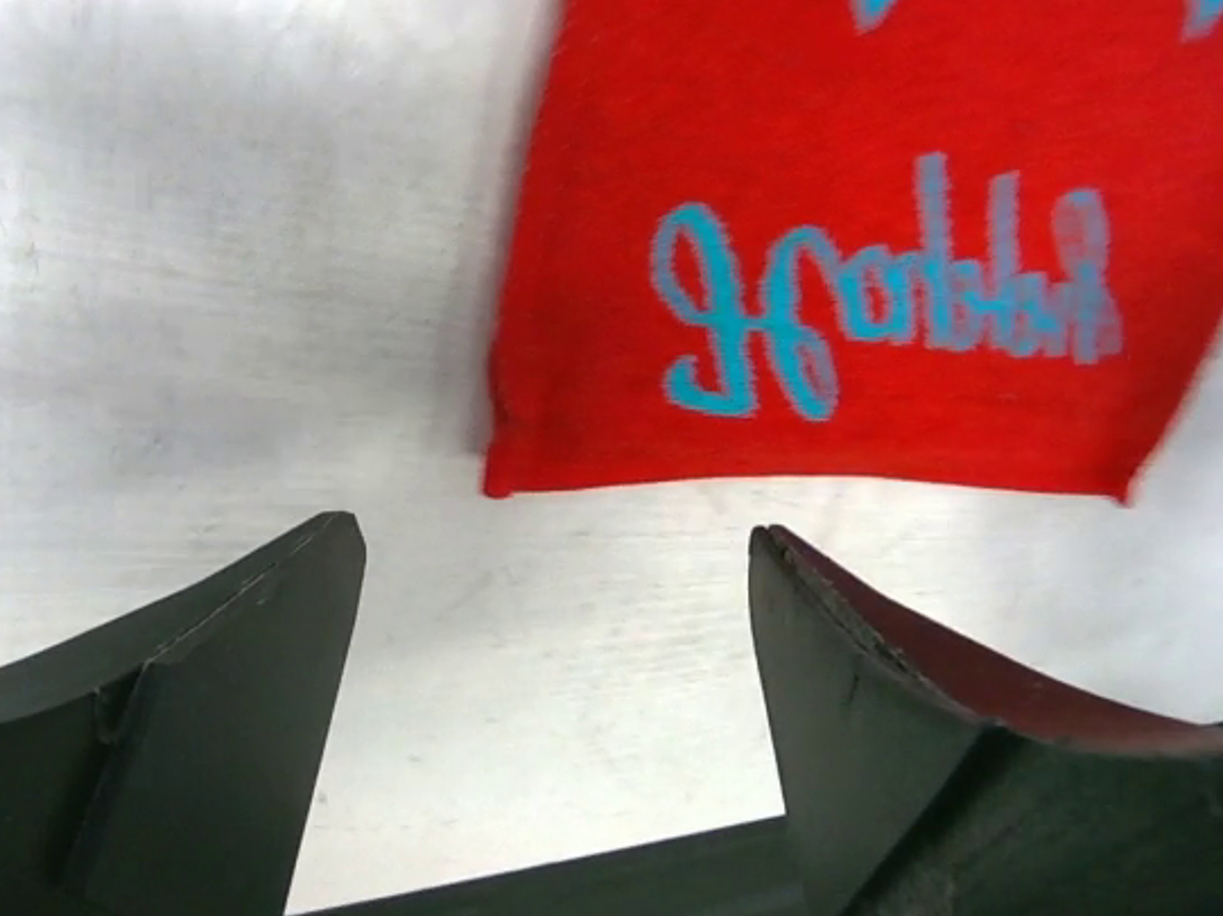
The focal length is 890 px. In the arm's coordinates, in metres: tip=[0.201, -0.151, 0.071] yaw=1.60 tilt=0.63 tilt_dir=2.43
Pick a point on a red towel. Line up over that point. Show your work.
Red towel: pixel (905, 168)
Spot straight below the gripper: (442, 411)
Error right in the image: about 0.122 m
Error up in the image: about 0.046 m
Image right, in the arm's axes = (cos(yaw), sin(yaw)) = (cos(1.60), sin(1.60)) = (-0.029, 1.000)
Image up, in the arm's axes = (-sin(yaw), cos(yaw)) = (-1.000, -0.029)
Move = error right * image right + error up * image up = 0.122 * (-0.029, 1.000) + 0.046 * (-1.000, -0.029) = (-0.050, 0.121) m
Target = tip + move = (0.201, -0.151) + (-0.050, 0.121) = (0.151, -0.030) m
Distance to move = sqrt((-0.050)^2 + 0.121^2) = 0.131 m
Already lined up (within 0.02 m)? 0.131 >= 0.02, so no
